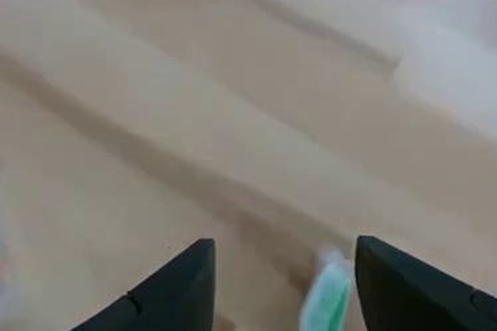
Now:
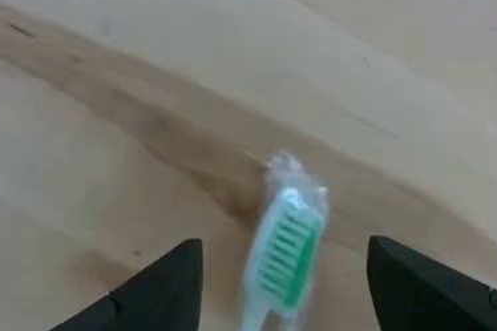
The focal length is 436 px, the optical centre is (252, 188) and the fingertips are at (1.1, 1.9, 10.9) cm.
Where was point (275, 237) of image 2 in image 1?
[320, 294]
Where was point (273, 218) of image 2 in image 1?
[319, 283]
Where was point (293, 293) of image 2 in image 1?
out of view
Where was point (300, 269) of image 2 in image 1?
[336, 317]
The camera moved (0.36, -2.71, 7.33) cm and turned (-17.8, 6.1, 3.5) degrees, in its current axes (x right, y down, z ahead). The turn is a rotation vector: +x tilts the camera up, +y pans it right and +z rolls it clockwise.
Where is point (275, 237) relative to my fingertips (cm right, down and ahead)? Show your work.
Same point in image 1: (320, 294)
Lens distortion: small
Corrected for the turn = (320, 294) rotated by (17.8, -6.1, -3.5) degrees = (274, 153)
Disparity in y = 153 - 237 = -84 px
Pixels from centre = 153 - 188 = -35 px
Depth = (focal length · move down - pixels from centre · move ahead) / disparity = (436 · (-2.71) - (-35) · 7.33) / (-84) = (-1181.56 - (-256.55)) / (-84) = -925.01 / (-84) = 11.0 cm
Right of the camera = (x - centre x) · depth / focal length = (275 - 252) · 11.0 / 436 = 0.6 cm
Down from the camera = (y - centre y) · depth / focal length = (237 - 188) · 11.0 / 436 = 1.2 cm
From the fingertips = (right, down, depth) - fingertips = (0.6, 1.2, 11.0) - (1.1, 1.9, 10.9) = (-0.5, -0.7, 0.1) cm
Is that point where the fingertips would close? yes
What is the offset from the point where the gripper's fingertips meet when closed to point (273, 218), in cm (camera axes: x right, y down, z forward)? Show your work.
Same point in image 1: (319, 283)
Lens distortion: small
Corrected for the turn = (319, 283) rotated by (17.8, -6.1, -3.5) degrees = (272, 143)
Disparity in y = 143 - 218 = -75 px
Pixels from centre = 143 - 188 = -45 px
Depth = (focal length · move down - pixels from centre · move ahead) / disparity = (436 · (-2.71) - (-45) · 7.33) / (-75) = (-1181.56 - (-329.85)) / (-75) = -851.71 / (-75) = 11.4 cm
Right of the camera = (x - centre x) · depth / focal length = (273 - 252) · 11.4 / 436 = 0.5 cm
Down from the camera = (y - centre y) · depth / focal length = (218 - 188) · 11.4 / 436 = 0.8 cm
From the fingertips = (right, down, depth) - fingertips = (0.5, 0.8, 11.4) - (1.1, 1.9, 10.9) = (-0.6, -1.1, 0.5) cm
Is that point where the fingertips would close? maybe
